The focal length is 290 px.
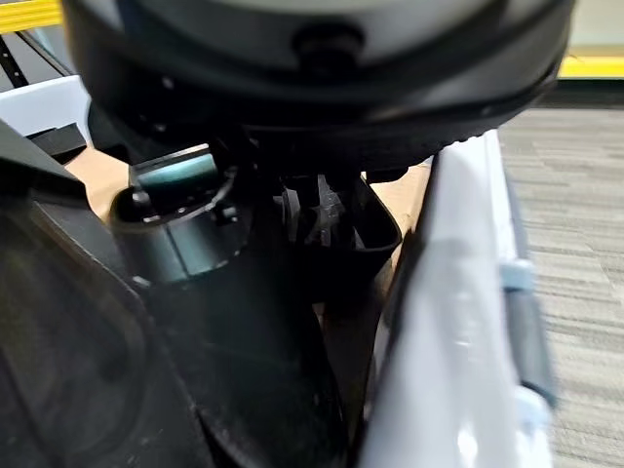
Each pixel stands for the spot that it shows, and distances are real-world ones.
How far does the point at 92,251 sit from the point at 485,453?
138 millimetres

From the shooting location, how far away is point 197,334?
0.199ft

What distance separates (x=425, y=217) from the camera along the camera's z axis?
101 mm

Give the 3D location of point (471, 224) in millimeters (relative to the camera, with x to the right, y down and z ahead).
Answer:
(52, -5, 96)

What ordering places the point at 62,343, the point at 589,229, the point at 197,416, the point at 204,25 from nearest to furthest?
the point at 204,25 → the point at 197,416 → the point at 62,343 → the point at 589,229

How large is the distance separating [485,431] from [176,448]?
0.090 meters

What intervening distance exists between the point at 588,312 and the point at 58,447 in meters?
0.864

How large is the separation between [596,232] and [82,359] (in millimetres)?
1083

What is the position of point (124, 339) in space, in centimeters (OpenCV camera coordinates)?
(-5.1, 2.7, 8.2)

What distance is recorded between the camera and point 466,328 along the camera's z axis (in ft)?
0.385

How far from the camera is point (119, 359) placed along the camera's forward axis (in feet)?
0.267

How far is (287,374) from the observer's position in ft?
0.234

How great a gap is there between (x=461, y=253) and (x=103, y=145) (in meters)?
0.095

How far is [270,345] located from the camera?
68mm

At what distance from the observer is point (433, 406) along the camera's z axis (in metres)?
0.098

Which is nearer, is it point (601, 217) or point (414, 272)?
point (414, 272)

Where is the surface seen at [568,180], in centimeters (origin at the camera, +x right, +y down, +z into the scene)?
(82.2, -18.9, 94.1)

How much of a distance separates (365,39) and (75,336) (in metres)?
0.108

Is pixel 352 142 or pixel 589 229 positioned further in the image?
pixel 589 229

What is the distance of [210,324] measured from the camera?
0.199 feet

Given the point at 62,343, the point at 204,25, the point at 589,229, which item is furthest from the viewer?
the point at 589,229

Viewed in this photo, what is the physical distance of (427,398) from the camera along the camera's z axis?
100 millimetres

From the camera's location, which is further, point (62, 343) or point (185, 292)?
point (62, 343)
